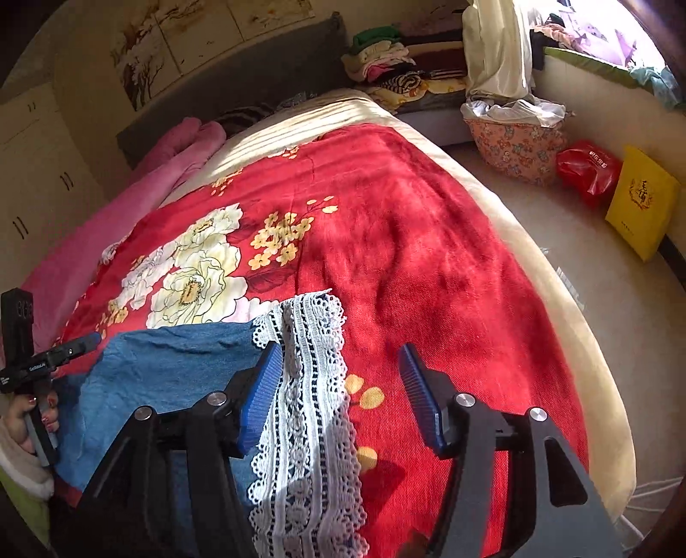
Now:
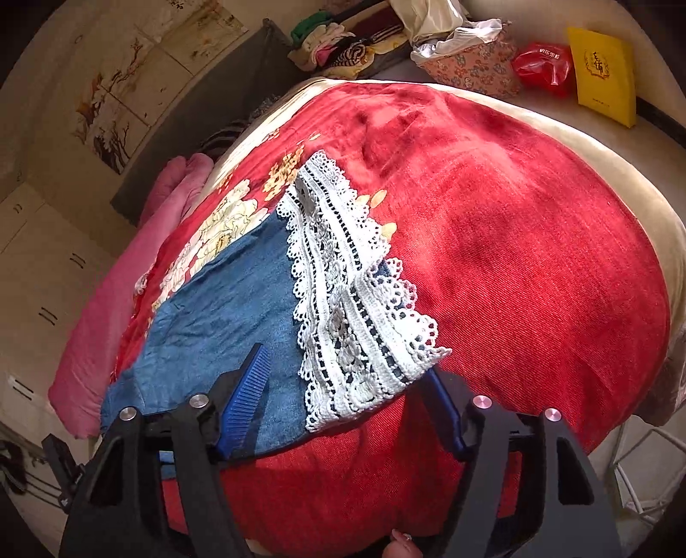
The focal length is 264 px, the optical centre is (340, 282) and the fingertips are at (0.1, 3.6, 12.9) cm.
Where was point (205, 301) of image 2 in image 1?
[155, 380]
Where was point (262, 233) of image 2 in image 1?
[228, 348]
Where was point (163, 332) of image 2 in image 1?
[112, 368]
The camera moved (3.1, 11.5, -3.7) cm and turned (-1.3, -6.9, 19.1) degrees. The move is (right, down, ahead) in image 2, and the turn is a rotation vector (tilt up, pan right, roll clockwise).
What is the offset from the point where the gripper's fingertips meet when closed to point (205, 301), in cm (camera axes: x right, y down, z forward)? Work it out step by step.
In image 1: (155, 380)
Lens distortion: too large to triangulate
Estimated depth ≈ 24.4 cm
Right of the camera ≈ -13.9 cm
Down from the camera ≈ 1.9 cm
Offset = (right, down, depth) − fingertips = (-13.9, 1.9, 24.4) − (0.1, 3.6, 12.9) = (-14.0, -1.7, 11.5) cm
Between the fingers? no
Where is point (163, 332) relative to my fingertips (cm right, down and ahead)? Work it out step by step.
In image 1: (112, 368)
Lens distortion: too large to triangulate
Estimated depth ≈ 27.3 cm
Right of the camera ≈ -22.2 cm
Down from the camera ≈ 6.3 cm
Offset = (right, down, depth) − fingertips = (-22.2, 6.3, 27.3) − (0.1, 3.6, 12.9) = (-22.3, 2.7, 14.4) cm
Between the fingers? no
